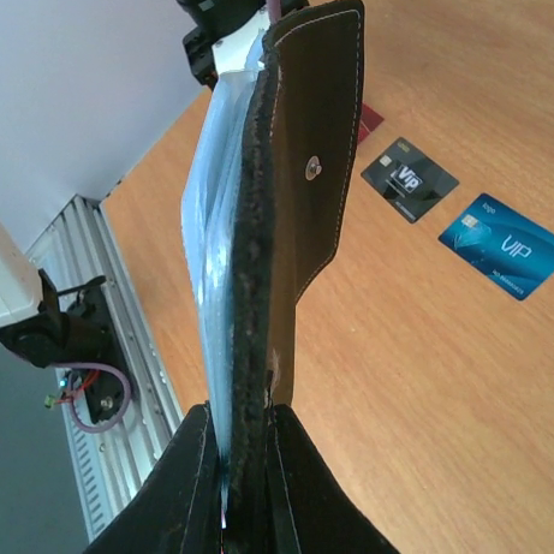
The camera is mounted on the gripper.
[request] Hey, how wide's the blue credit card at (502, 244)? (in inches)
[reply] 2.1
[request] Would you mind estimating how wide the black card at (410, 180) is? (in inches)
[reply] 2.1
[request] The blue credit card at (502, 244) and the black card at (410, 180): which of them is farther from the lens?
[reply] black card
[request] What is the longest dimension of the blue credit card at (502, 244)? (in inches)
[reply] 3.2
